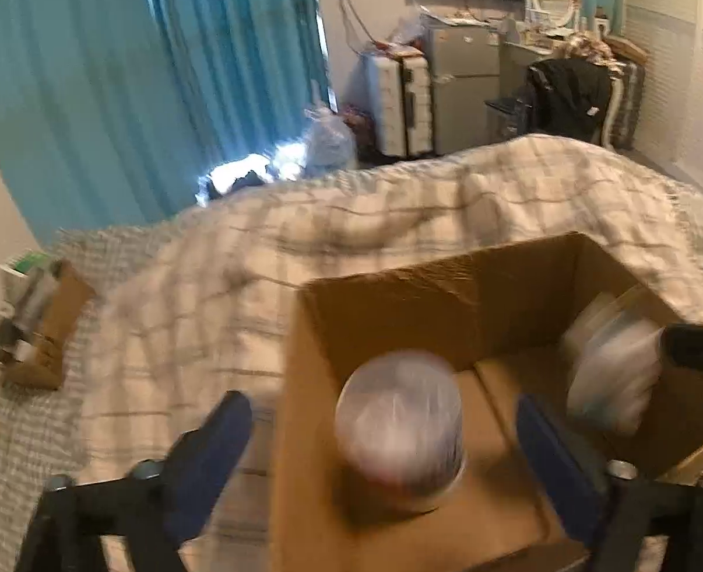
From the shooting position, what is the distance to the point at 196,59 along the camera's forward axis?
1748mm

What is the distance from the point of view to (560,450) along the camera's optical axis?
0.071 meters

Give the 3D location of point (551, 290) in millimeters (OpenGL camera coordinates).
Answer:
(156, -3, -250)

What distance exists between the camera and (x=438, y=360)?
0.269 metres

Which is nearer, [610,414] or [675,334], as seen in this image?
[675,334]

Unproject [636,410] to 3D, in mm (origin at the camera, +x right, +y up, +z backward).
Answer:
(157, -69, -144)

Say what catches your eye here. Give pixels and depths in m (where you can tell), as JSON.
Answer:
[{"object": "open cardboard box", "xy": [432, 279], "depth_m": 0.237}, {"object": "clear cotton-swab jar", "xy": [400, 416]}]

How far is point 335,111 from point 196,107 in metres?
0.902

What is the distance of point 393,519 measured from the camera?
194 mm

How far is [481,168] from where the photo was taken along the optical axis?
0.388 metres

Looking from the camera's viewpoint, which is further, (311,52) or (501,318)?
(311,52)

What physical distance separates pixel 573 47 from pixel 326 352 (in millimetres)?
1572

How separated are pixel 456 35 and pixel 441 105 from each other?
0.420m

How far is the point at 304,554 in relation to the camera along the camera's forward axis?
109mm

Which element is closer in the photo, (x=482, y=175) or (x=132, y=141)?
(x=482, y=175)

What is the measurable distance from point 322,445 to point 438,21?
209.8 cm

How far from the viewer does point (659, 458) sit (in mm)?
142

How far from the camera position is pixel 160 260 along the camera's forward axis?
40.8cm
